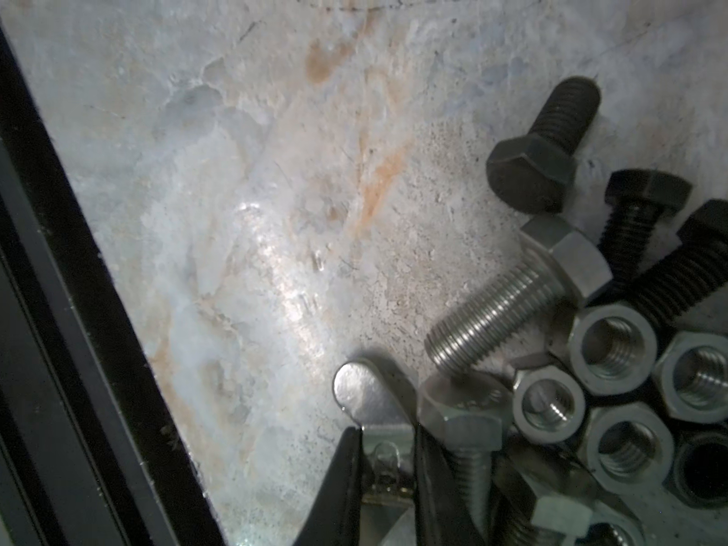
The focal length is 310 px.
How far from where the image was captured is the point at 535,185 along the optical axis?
0.078m

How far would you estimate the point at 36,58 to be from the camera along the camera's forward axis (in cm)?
11.6

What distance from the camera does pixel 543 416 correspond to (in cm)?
8.9

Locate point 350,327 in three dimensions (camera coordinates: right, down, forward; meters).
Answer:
(-0.004, 0.017, 0.104)

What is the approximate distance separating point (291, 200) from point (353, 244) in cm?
2.5

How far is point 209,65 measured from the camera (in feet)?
0.351

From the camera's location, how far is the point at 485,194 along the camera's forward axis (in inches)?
3.79

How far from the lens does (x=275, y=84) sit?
0.104 meters

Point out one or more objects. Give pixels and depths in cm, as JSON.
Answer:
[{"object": "silver screw", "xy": [462, 426], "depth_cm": 7.7}, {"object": "silver wing nut", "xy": [363, 392], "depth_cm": 9.6}, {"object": "black rail", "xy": [32, 283], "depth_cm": 11.8}]

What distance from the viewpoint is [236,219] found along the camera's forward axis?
108 millimetres

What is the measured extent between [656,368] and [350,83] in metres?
0.122

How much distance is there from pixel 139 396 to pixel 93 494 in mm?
36

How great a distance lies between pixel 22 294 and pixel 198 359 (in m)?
0.067

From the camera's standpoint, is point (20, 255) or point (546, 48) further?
point (20, 255)

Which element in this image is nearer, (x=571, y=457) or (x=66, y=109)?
(x=571, y=457)

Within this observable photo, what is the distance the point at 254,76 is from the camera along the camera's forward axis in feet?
0.345

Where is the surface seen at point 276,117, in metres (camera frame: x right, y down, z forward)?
(-0.029, -0.049, 0.105)
